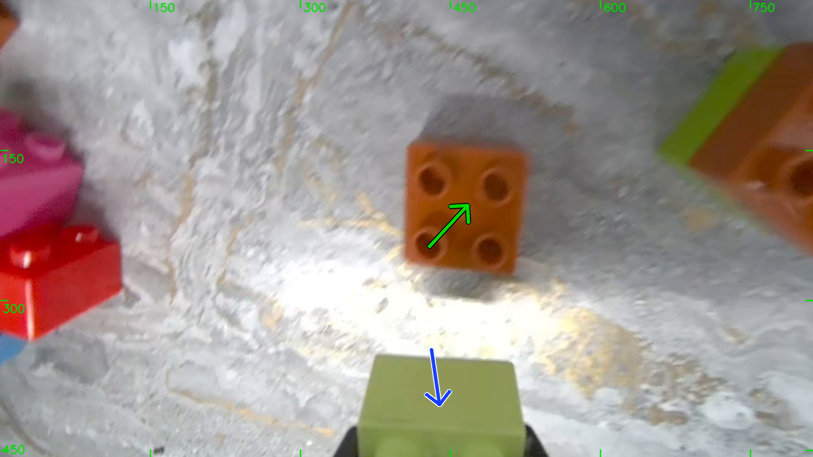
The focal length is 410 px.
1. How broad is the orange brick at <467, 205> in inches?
1.2 in.
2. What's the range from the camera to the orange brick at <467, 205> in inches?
4.3 in.
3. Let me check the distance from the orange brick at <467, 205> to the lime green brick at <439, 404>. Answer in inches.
1.8 in.
